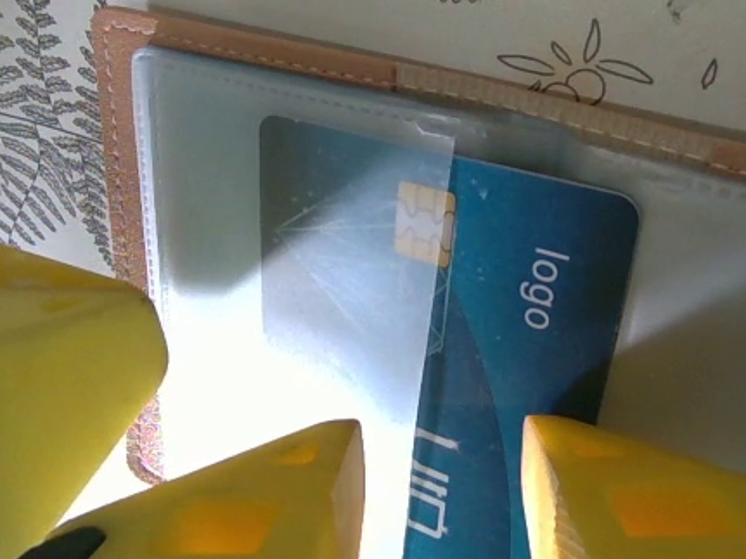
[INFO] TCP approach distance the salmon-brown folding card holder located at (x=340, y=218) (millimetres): 21
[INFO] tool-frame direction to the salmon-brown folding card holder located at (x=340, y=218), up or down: up
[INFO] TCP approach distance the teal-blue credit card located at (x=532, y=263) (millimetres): 7
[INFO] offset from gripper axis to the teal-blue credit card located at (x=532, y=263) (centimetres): 1.1 to the right; 2.6 up
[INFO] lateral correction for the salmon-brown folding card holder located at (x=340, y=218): left
